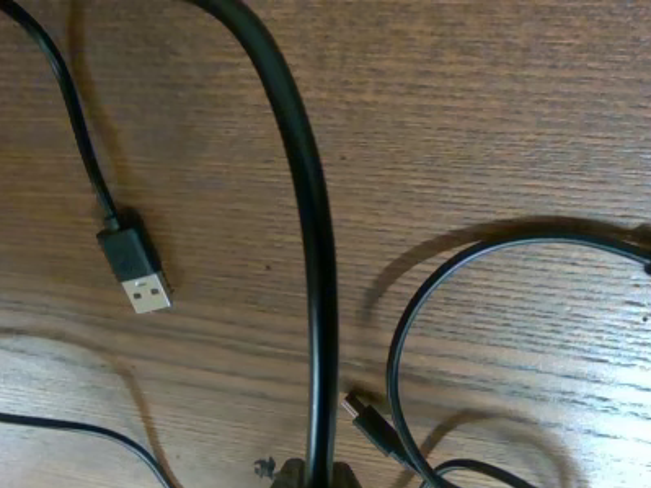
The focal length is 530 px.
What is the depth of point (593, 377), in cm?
15.5
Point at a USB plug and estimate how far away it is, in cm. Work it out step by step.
Pixel: (128, 250)
Opposite edges: (116, 276), (158, 257)
Size in the image = √((158 - 116)² + (276 - 257)²) = 46 px
Real size ≈ 1.4 cm
Distance = focal length × real size / size in the image = 530 × 1.4 / 46 = 16.1 cm
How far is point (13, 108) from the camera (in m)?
0.152
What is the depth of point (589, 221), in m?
0.132
